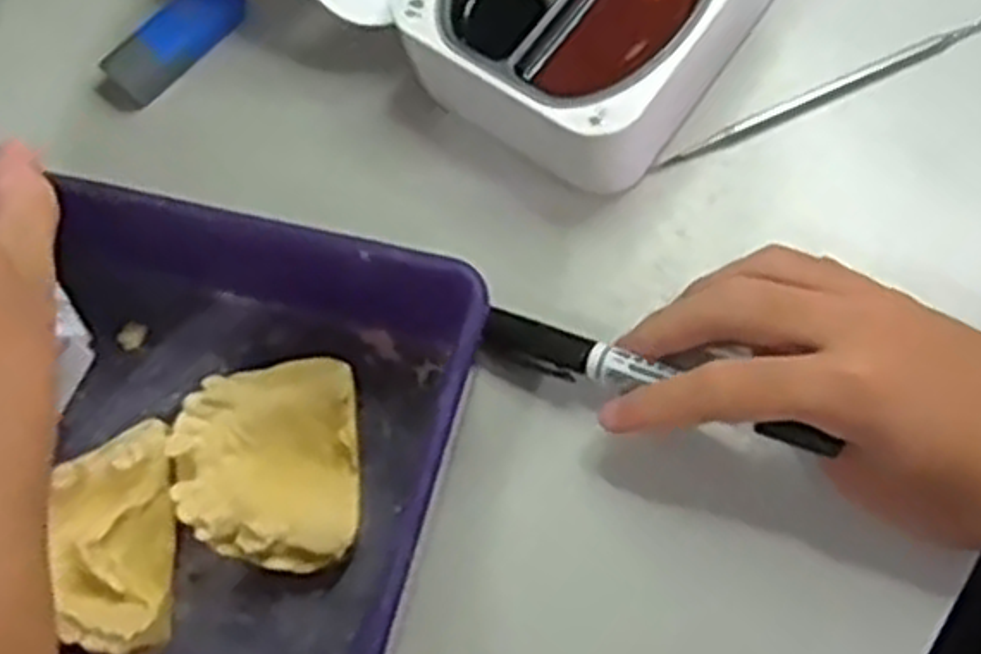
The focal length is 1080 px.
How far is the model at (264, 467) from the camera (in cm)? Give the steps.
Edges: (297, 359), (297, 575)
Physical size ~ 7.3 cm
Apparent size = 575 - 359 = 216 px
Depth = focal length * physical size / apparent size = 1080 * 7.3 / 216 = 36.5 cm
